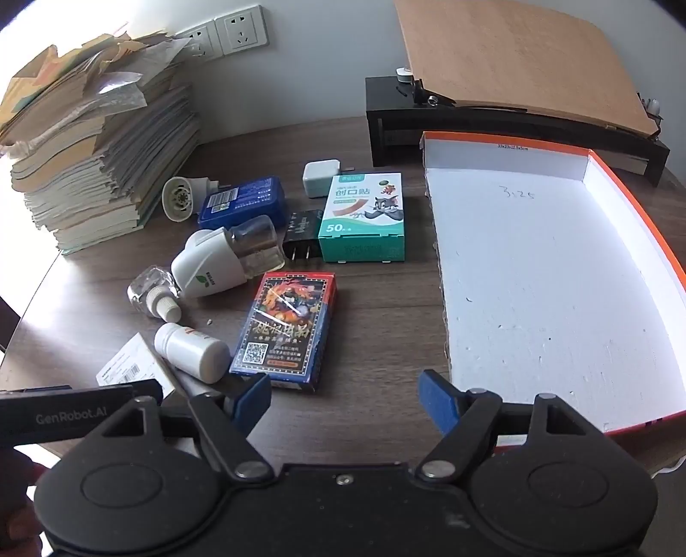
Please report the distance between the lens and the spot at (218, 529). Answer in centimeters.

3.9

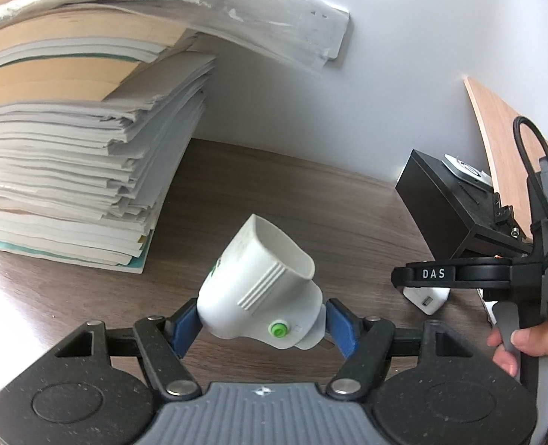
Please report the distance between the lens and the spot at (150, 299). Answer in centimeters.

18.2

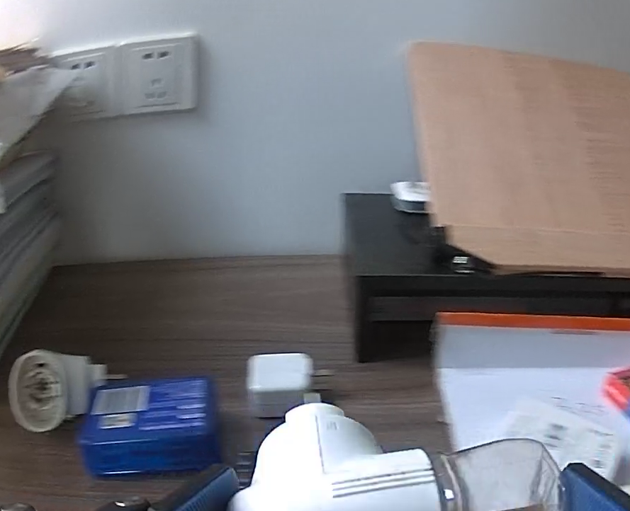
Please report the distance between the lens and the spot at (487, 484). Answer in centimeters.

11.7

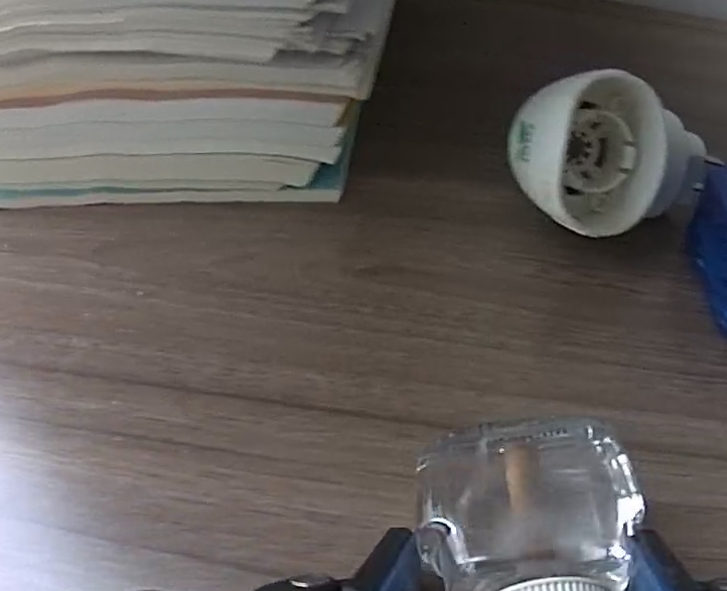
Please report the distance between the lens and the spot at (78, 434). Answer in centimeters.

19.9

